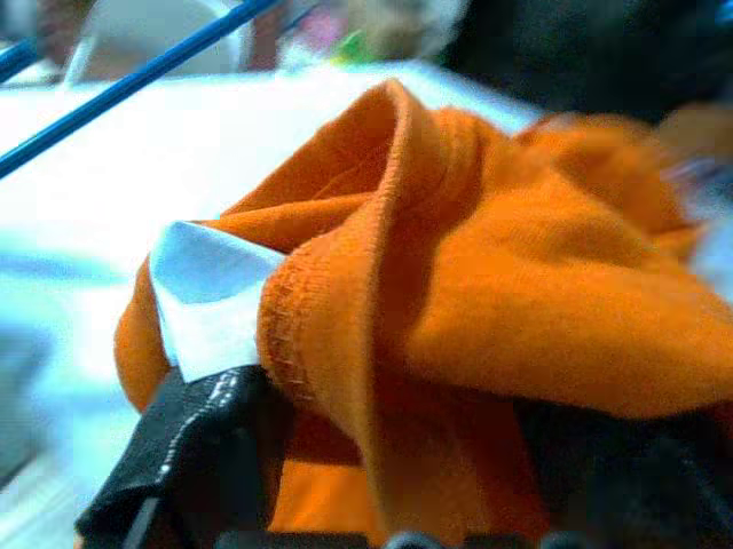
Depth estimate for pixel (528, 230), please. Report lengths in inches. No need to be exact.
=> 3 inches
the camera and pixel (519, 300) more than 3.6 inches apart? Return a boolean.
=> false
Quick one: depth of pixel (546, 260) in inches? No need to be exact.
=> 3 inches
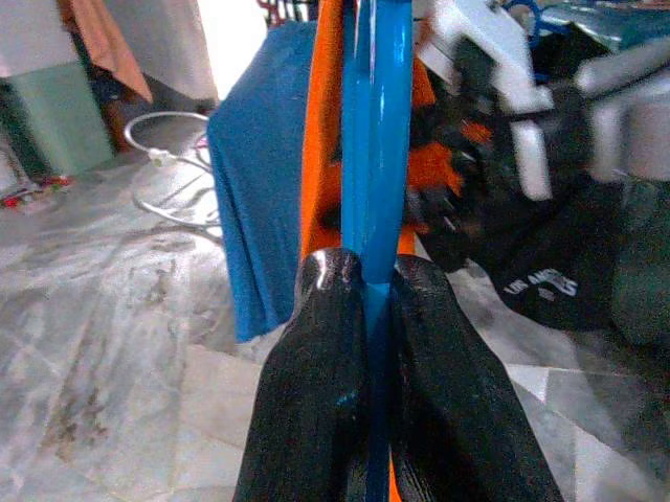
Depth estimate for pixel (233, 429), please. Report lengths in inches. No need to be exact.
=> 36 inches
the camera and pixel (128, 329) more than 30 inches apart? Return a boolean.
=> true
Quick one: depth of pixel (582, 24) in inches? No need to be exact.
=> 41 inches
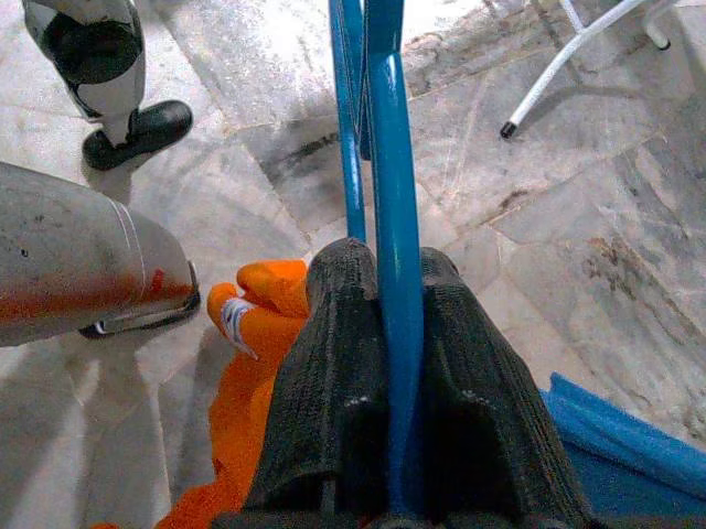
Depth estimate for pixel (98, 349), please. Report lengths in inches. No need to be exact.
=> 28 inches
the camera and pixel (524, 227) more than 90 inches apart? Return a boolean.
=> false
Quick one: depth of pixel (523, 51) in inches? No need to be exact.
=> 40 inches
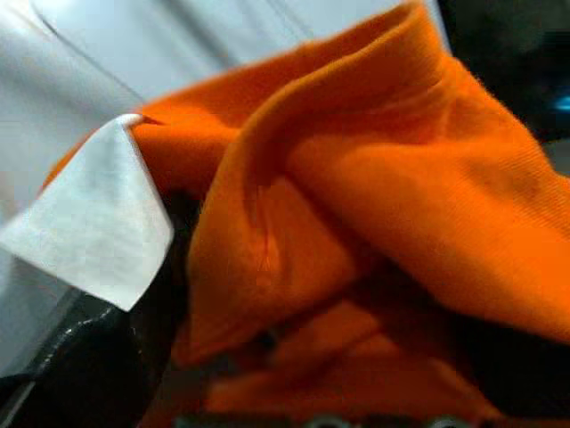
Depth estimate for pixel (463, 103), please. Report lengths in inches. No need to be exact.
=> 3 inches
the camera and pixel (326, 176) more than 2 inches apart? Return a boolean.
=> true
